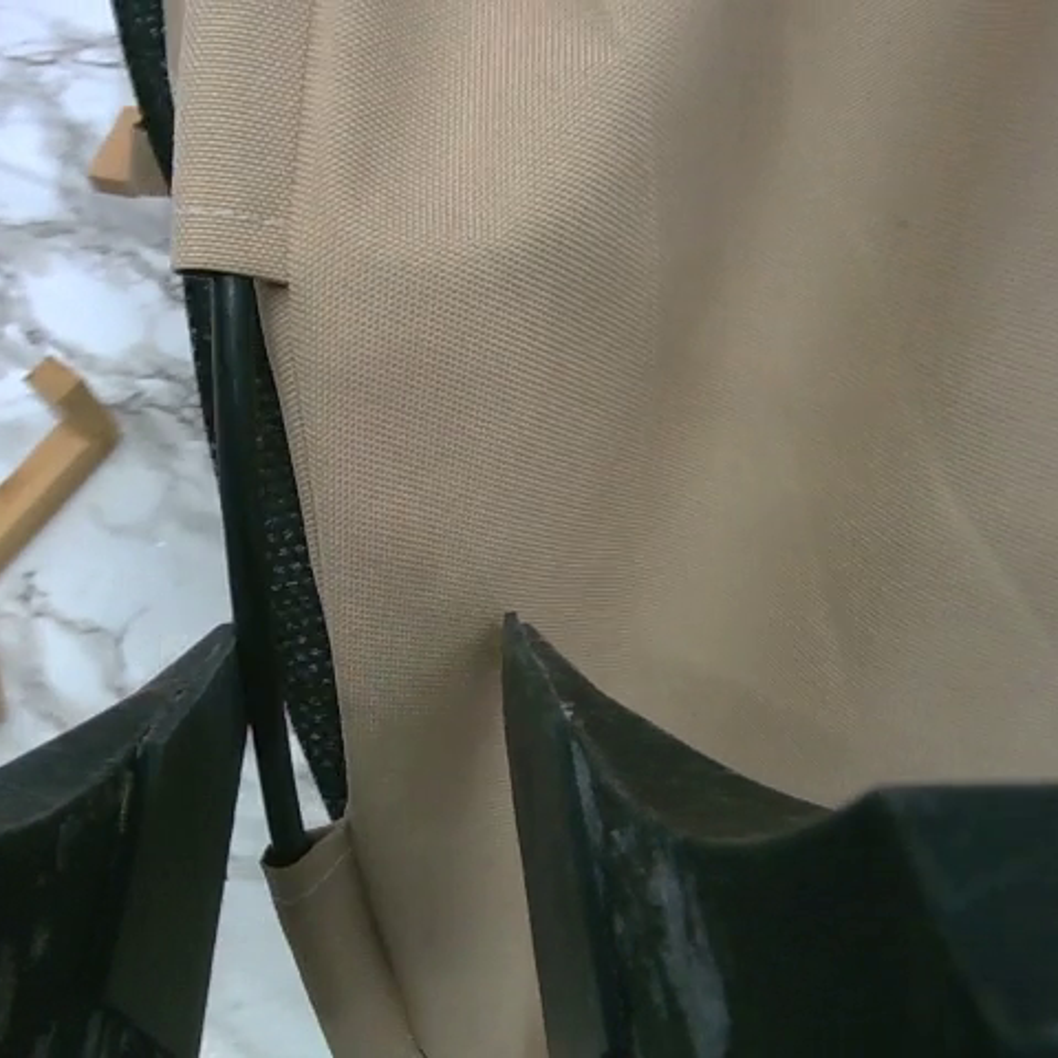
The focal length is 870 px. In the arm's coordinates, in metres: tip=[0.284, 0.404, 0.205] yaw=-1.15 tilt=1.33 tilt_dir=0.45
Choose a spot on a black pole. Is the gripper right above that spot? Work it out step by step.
Black pole: at (241, 488)
Going straight down, the gripper lands at: (376, 648)
Error right in the picture ~ -0.013 m
Error up in the picture ~ 0.010 m
Picture right, in the arm's axes = (cos(yaw), sin(yaw)) = (cos(-1.15), sin(-1.15)) = (0.408, -0.913)
Picture up, in the arm's axes = (-sin(yaw), cos(yaw)) = (0.913, 0.408)
Move = error right * picture right + error up * picture up = -0.013 * (0.408, -0.913) + 0.010 * (0.913, 0.408) = (0.004, 0.016) m
New position = tip + move = (0.284, 0.404) + (0.004, 0.016) = (0.288, 0.420) m
Length of the move = sqrt(0.004**2 + 0.016**2) = 0.016 m
Lined up (within 0.02 m)? 0.016 < 0.02, so yes
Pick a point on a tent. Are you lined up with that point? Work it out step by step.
Tent: at (693, 331)
Going straight down, the gripper lands at: (376, 648)
Error right in the picture ~ 0.058 m
Error up in the picture ~ 0.050 m
Picture right, in the arm's axes = (cos(yaw), sin(yaw)) = (cos(-1.15), sin(-1.15)) = (0.408, -0.913)
Picture up, in the arm's axes = (-sin(yaw), cos(yaw)) = (0.913, 0.408)
Move = error right * picture right + error up * picture up = 0.058 * (0.408, -0.913) + 0.050 * (0.913, 0.408) = (0.069, -0.033) m
New position = tip + move = (0.284, 0.404) + (0.069, -0.033) = (0.353, 0.371) m
Length of the move = sqrt(0.069**2 + (-0.033)**2) = 0.076 m
Lined up (within 0.02 m)? 0.076 >= 0.02, so no
